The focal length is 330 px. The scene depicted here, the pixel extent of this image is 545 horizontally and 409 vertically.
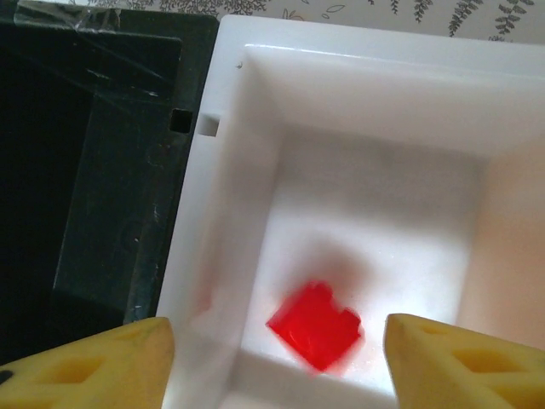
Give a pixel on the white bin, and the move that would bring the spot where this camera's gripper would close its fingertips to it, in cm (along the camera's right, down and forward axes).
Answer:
[226, 214], offset (-1.8, -3.2, 2.3)

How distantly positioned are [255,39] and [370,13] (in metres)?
0.10

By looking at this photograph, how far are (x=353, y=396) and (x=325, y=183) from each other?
10.6 centimetres

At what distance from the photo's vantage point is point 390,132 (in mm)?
148

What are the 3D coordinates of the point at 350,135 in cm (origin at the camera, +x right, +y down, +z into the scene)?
(3.8, -3.4, 16.7)

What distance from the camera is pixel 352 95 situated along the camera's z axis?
0.12 metres

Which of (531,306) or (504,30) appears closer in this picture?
(531,306)

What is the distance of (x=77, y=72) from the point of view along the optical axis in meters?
0.16

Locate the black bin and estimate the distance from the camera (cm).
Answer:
(103, 170), 19.6 cm

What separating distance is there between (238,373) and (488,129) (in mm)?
160

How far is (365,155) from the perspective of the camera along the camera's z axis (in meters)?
0.17

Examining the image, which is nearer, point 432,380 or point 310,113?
point 432,380

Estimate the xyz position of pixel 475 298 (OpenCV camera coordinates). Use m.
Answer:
(0.083, 0.039, 0.136)

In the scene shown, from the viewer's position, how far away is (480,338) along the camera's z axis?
0.07m

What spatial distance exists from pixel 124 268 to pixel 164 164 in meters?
0.11

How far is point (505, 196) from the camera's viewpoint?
0.415 ft

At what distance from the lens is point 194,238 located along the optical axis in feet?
0.33

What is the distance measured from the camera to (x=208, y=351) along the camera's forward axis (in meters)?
0.13

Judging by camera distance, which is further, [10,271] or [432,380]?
[10,271]
